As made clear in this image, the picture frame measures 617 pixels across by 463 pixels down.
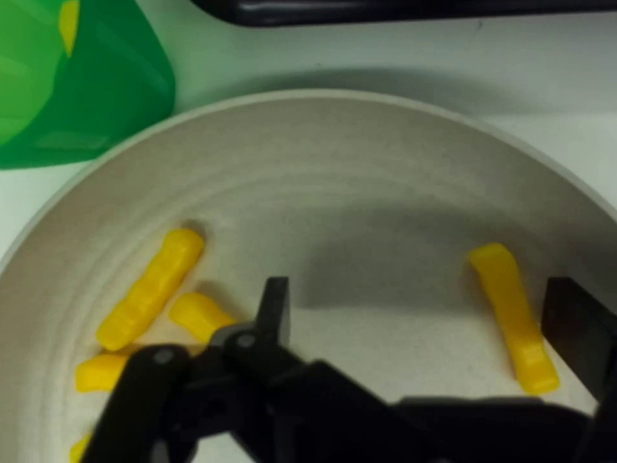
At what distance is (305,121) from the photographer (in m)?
0.150

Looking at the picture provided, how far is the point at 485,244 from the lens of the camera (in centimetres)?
16.6

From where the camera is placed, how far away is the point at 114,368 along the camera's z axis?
7.06 inches

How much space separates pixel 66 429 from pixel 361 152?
0.515 feet

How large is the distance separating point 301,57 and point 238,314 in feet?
0.330

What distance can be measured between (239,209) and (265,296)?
46 millimetres

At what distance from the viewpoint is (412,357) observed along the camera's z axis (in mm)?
174

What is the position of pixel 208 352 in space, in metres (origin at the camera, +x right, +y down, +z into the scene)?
(-0.025, 0.031, 0.120)

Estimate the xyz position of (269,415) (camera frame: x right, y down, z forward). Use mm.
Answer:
(-8, 39, 99)

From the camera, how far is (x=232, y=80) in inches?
7.20

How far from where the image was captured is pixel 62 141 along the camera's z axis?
0.416ft

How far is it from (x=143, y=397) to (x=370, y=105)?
0.325 feet

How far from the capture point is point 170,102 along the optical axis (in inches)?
7.09

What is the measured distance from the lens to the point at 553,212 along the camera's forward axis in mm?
152

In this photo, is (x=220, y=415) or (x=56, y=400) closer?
(x=220, y=415)

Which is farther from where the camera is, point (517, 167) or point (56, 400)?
point (56, 400)

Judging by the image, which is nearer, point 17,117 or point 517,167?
point 517,167
